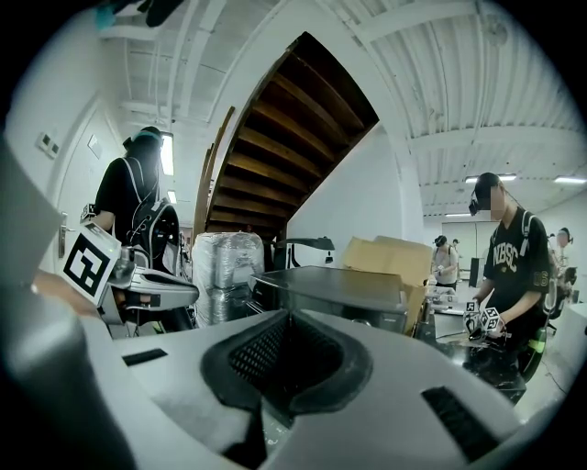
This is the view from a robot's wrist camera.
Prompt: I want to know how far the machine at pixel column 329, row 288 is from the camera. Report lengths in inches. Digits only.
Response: 17.1

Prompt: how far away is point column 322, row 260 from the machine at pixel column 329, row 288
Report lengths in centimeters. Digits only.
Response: 93.5

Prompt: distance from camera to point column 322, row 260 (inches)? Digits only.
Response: 53.3

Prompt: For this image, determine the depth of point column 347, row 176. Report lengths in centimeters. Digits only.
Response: 153.2

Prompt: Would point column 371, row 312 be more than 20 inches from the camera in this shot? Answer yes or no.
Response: no

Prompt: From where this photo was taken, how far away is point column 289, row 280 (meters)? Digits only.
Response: 0.543

